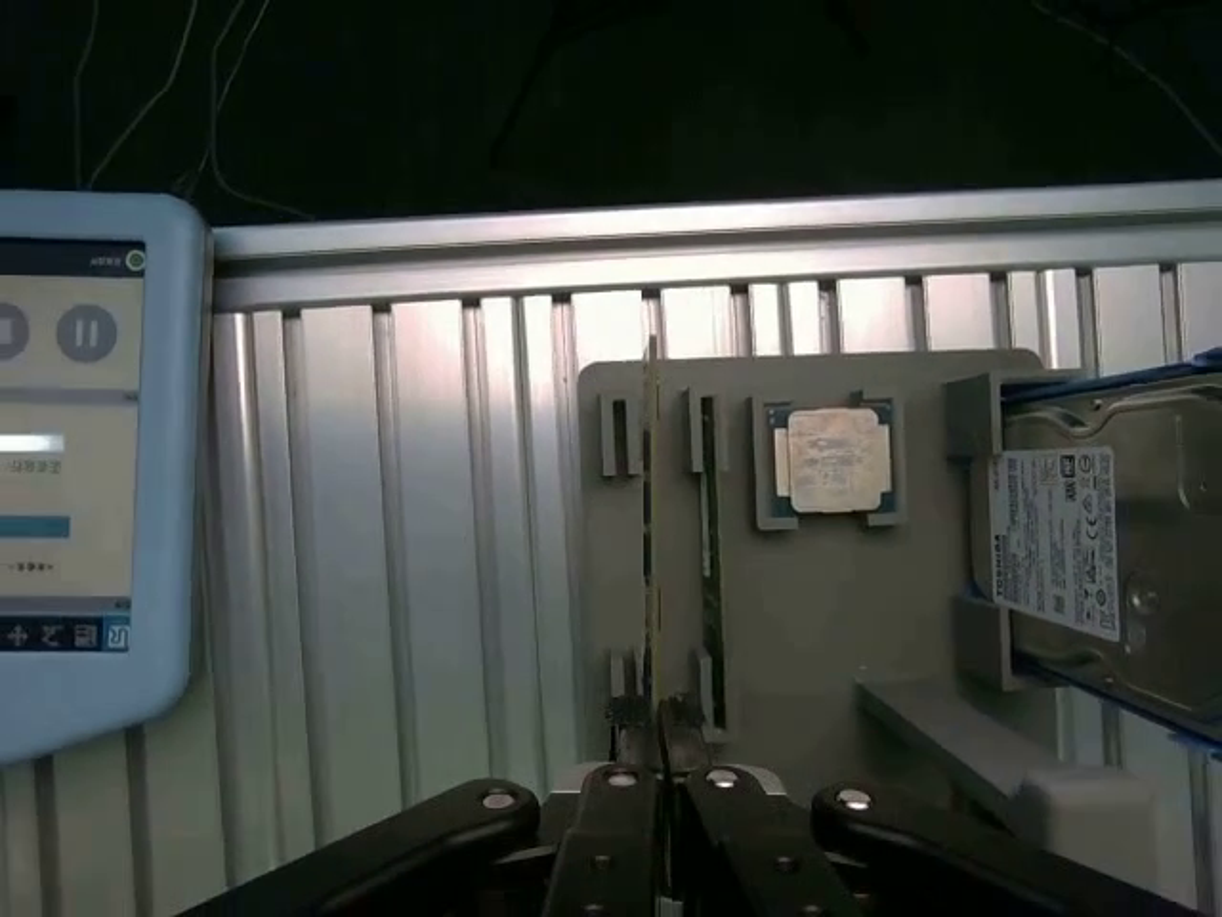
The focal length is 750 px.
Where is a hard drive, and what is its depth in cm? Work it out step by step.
Location: (1096, 511)
Opposite edges: (1096, 381), (1096, 692)
Size in pixels = 692 - 381 = 311 px
Actual size ≈ 10.4 cm
Distance from the camera = focal length · actual size / size in pixels = 750 · 10.4 / 311 = 25.1 cm
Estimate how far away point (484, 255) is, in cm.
33.5
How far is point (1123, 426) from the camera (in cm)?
22.8
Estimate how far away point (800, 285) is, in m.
0.34
